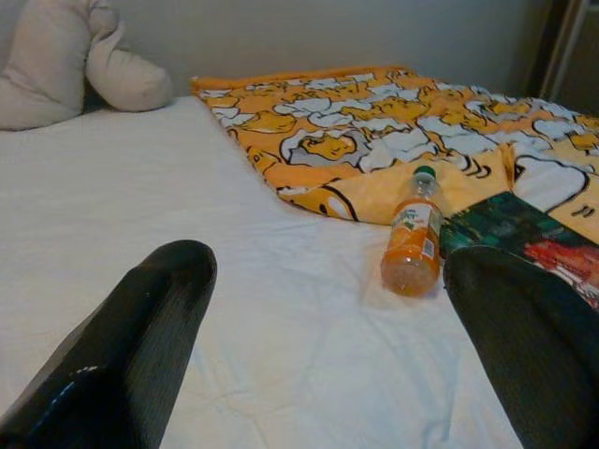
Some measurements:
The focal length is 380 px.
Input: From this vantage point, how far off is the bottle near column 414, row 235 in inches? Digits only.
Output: 14.6
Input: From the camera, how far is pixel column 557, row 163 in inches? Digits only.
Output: 19.5
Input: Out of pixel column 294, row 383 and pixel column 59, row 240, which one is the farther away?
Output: pixel column 59, row 240
